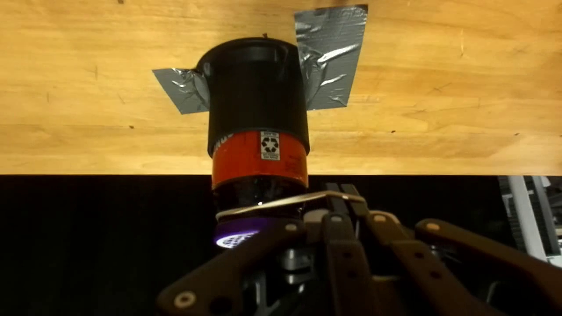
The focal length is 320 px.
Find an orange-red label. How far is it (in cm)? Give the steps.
Position in the image: (254, 152)
Edges: (213, 160), (305, 158)
Span in pixels = sqrt((305 - 213)^2 + (160 - 158)^2) = 92 px
Real span ≈ 6.6 cm
Distance = focal length * real span / span in pixels = 320 * 6.6 / 92 = 23.0 cm
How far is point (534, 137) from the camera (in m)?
0.436
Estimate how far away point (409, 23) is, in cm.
23.0
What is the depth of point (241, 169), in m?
0.209
